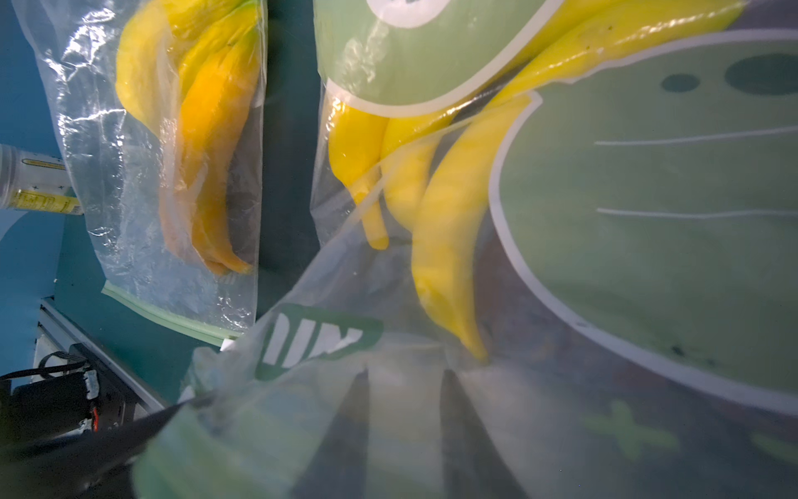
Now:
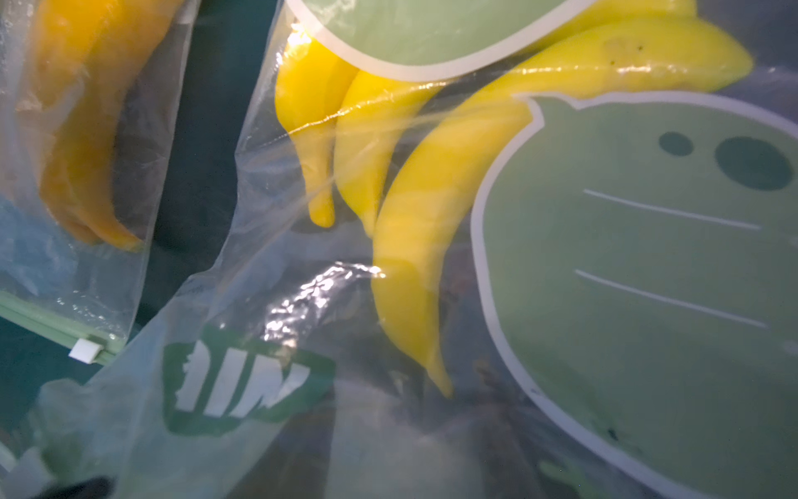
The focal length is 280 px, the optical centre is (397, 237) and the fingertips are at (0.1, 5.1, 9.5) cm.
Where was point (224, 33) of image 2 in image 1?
[281, 106]
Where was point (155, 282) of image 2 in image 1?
[264, 294]
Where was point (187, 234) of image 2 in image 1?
[279, 254]
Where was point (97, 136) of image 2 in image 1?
[218, 197]
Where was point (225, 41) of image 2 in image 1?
[284, 110]
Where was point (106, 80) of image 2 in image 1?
[218, 159]
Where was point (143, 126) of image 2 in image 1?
[243, 184]
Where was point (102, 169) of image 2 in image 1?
[222, 219]
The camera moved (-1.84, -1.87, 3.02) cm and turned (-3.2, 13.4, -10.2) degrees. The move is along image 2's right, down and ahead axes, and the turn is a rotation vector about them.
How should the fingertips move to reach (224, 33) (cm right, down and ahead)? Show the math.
Same point in image 1: (281, 106)
Lens distortion: small
With the camera's turn undone = (281, 106) rotated by (3.2, -13.4, 10.2) degrees = (222, 39)
Parallax in y = 39 - 33 = 6 px, too small to triangulate
Estimated depth ≈ 17.6 cm
Right of the camera ≈ -11.0 cm
Down from the camera ≈ -12.0 cm
Offset = (right, down, depth) - fingertips = (-11.0, -12.0, 17.6) - (0.1, 5.1, 9.5) = (-11.1, -17.1, 8.1) cm
If I closed now, would that point be between the fingertips? no
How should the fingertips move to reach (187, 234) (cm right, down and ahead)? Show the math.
Same point in image 1: (279, 254)
Lens distortion: small
With the camera's turn undone = (279, 254) rotated by (3.2, -13.4, 10.2) degrees = (192, 209)
Parallax in y = 209 - 234 = -25 px
Pixels from centre = 209 - 237 = -28 px
Depth = (focal length * move down - pixels from centre * move ahead) / parallax = (280 * (-1.87) - (-28) * 3.02) / (-25) = (-523.6 - (-84.56)) / (-25) = -439.04 / (-25) = 17.6 cm
Right of the camera = (x - centre x) * depth / focal length = (187 - 397) * 17.6 / 280 = -13.2 cm
Down from the camera = (y - centre y) * depth / focal length = (234 - 237) * 17.6 / 280 = -0.2 cm
Offset = (right, down, depth) - fingertips = (-13.2, -0.2, 17.6) - (0.1, 5.1, 9.5) = (-13.3, -5.3, 8.1) cm
If I closed now, would that point be between the fingertips? no
